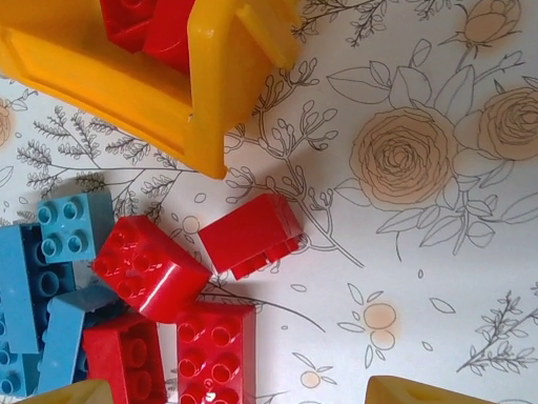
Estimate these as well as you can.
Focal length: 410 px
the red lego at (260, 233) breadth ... 2.5 cm
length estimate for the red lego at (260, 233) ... 3.8 cm
